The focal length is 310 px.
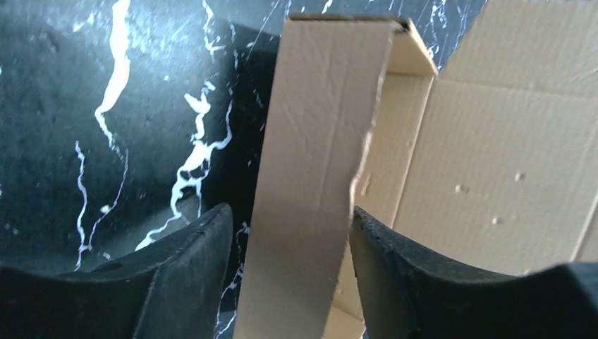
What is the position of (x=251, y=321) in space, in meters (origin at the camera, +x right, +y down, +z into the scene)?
(-0.021, 0.073, 0.149)

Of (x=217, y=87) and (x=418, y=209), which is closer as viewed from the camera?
(x=217, y=87)

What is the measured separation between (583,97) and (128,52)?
230 mm

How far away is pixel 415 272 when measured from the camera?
0.217ft

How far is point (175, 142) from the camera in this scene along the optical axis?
14.8 centimetres

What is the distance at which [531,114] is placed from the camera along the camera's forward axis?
0.177 metres

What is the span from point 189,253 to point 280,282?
0.066 m

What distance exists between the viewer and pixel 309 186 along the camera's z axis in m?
0.131

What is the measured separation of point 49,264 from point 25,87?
0.242 feet

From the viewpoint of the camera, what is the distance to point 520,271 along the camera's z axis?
18.0 cm

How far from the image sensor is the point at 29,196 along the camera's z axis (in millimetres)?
119

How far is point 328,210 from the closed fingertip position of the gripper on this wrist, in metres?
0.026

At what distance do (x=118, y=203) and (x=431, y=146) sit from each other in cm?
18.9

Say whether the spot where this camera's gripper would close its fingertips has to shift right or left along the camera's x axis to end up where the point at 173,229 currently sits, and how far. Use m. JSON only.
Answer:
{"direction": "left", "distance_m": 0.061}

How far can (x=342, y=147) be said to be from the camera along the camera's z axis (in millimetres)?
125

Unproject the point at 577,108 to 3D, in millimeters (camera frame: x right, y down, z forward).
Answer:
(156, -35, 166)

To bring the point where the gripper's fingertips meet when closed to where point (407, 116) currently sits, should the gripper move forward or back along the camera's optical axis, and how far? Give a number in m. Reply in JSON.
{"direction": "forward", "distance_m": 0.063}

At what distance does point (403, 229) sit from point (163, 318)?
7.24 inches

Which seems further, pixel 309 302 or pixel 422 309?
pixel 309 302

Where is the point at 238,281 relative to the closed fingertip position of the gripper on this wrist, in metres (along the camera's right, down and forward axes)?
(-0.033, 0.053, 0.048)

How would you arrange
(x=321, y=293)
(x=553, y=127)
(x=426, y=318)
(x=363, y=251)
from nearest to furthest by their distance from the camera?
(x=426, y=318) → (x=363, y=251) → (x=321, y=293) → (x=553, y=127)

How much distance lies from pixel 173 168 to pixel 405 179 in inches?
6.01

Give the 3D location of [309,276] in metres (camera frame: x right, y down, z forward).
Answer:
(0.007, 0.047, 0.137)

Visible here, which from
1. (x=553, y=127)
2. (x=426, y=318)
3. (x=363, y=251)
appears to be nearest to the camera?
(x=426, y=318)

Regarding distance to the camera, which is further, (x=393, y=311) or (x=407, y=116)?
(x=407, y=116)

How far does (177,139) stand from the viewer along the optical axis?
148mm

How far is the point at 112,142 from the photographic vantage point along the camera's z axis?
0.131 m
